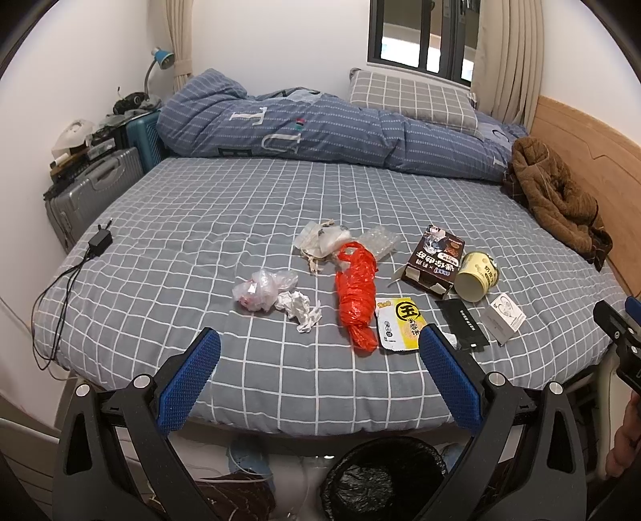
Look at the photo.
Judge whether point <511, 276> lies more than 0.19 meters away from the camera.
Yes
closer one? point <438, 196> / point <442, 381>
point <442, 381>
Which is nearer to us in this shot, point <354, 320> or point <221, 237>?
point <354, 320>
Please report the distance between the lens and point <489, 213>. Report lengths in m. Number only.
0.688
How much distance lies between point <511, 276> and point <384, 87>, point to point in m? Number only.
0.980
